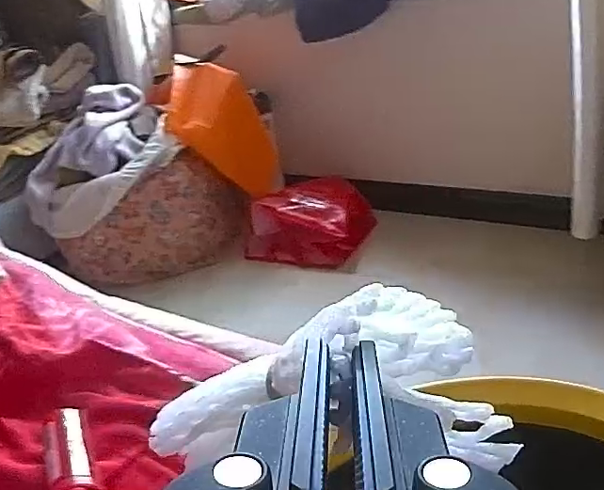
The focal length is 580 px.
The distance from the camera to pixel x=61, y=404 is 40 centimetres.
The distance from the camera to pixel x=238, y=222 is 174 centimetres.
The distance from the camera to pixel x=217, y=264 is 165 centimetres.
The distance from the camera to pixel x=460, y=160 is 152 centimetres.
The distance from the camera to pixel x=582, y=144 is 105 centimetres.
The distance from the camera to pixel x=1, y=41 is 161 centimetres.
